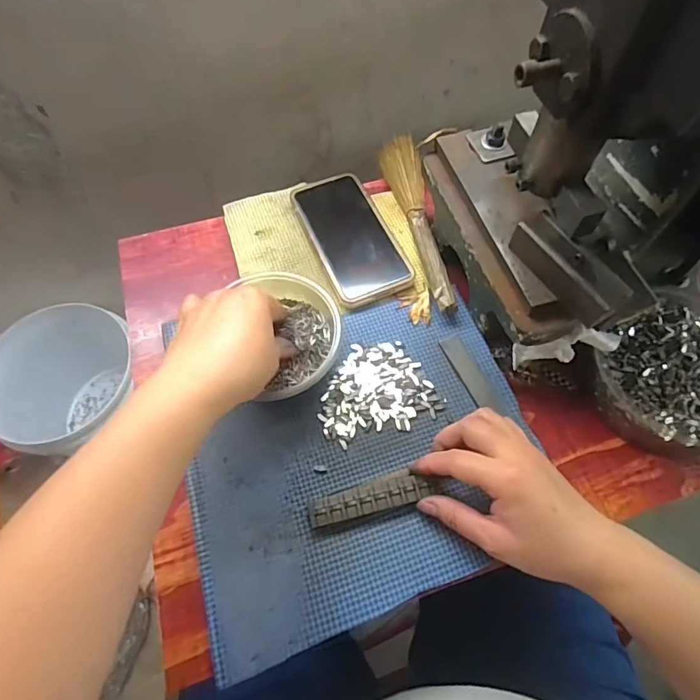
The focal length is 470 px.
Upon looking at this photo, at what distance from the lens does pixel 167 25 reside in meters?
0.49

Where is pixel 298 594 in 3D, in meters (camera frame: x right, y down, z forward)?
(-0.036, 0.171, 0.341)

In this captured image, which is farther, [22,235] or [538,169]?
[22,235]

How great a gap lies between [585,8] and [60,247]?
79.1 cm

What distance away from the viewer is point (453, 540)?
13.65 inches

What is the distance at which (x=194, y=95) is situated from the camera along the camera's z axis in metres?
0.57

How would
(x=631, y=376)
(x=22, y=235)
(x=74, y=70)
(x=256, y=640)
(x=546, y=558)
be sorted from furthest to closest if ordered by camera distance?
1. (x=22, y=235)
2. (x=74, y=70)
3. (x=631, y=376)
4. (x=256, y=640)
5. (x=546, y=558)

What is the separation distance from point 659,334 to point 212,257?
0.42m

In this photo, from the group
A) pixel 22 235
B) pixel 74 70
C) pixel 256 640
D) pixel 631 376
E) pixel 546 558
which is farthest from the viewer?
pixel 22 235

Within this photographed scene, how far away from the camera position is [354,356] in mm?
419

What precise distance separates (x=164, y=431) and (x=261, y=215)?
303 mm

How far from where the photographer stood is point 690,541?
1.07m

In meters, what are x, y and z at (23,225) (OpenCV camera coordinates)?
(-0.499, -0.192, 0.720)

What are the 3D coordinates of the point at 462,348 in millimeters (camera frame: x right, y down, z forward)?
(101, -2, 421)

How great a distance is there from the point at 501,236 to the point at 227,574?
33.2 centimetres

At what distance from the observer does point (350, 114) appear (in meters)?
0.61

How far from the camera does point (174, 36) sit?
1.660 ft

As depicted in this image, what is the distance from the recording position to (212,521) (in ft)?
1.20

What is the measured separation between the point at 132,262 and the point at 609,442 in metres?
0.47

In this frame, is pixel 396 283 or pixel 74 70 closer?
pixel 396 283

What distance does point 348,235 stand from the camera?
1.535 ft

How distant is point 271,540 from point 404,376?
0.545 ft
